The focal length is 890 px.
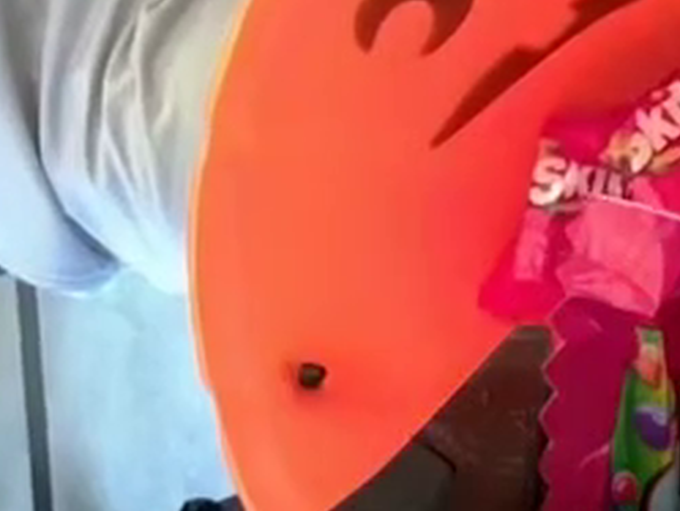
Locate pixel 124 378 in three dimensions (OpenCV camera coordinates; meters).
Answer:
(-0.397, 0.232, 1.818)

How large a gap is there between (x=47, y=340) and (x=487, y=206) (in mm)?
1841

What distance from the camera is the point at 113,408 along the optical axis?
184.5 centimetres

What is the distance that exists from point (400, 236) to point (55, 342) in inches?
71.94

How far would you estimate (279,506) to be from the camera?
20.0 centimetres

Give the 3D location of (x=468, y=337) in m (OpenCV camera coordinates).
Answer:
(0.038, 0.024, 0.258)

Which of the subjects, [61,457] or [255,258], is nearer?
[255,258]

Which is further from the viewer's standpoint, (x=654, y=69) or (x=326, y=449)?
(x=654, y=69)

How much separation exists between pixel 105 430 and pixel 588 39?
175.1cm

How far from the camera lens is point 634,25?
0.240 metres

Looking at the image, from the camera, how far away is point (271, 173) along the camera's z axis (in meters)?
0.212

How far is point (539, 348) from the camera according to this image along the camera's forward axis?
0.305 feet

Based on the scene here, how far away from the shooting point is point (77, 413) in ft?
6.338

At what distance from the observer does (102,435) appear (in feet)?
6.162

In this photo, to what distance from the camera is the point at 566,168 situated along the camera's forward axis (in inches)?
9.68

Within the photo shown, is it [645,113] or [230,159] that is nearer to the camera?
[230,159]
